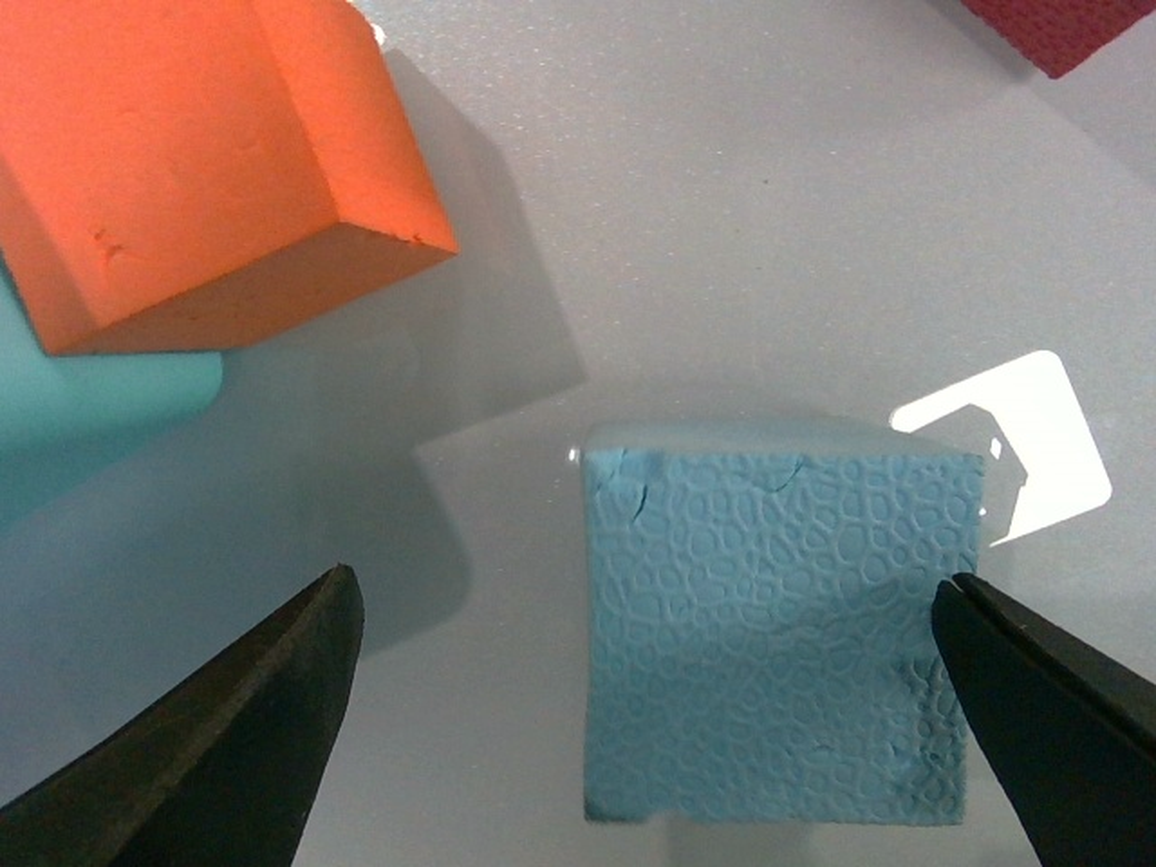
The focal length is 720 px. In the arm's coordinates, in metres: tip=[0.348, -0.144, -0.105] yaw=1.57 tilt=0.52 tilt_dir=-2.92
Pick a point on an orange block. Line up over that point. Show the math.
Orange block: pixel (199, 163)
Where the gripper would land: (640, 595)
Gap right in the image ≈ -0.071 m
Gap up in the image ≈ 0.064 m
Image right, in the arm's axes = (cos(yaw), sin(yaw)) = (cos(1.57), sin(1.57)) = (0.001, 1.000)
Image up, in the arm's axes = (-sin(yaw), cos(yaw)) = (-1.000, 0.001)
Move = gap right × image right + gap up × image up = -0.071 × (0.001, 1.000) + 0.064 × (-1.000, 0.001) = (-0.064, -0.071) m
Target = tip + move = (0.348, -0.144) + (-0.064, -0.071) = (0.284, -0.215) m
Length of the move = √((-0.064)² + (-0.071)²) = 0.096 m
Lined up to begin with (within 0.02 m)? 0.096 ≥ 0.02, so no
